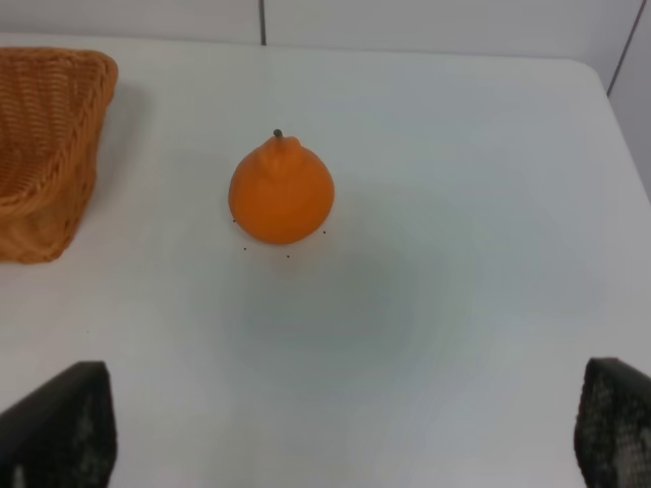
viewer distance to the orange located at (281,192) (m) = 0.449
pixel (336,259) distance from lens (m) = 0.482
the worktop located at (458,305) depth estimate (m) = 0.448
pixel (72,391) z distance from camera (m) = 0.102
real distance the orange located at (281,192) to pixel (36,275) (m) = 0.205
depth at pixel (468,350) (m) = 0.423
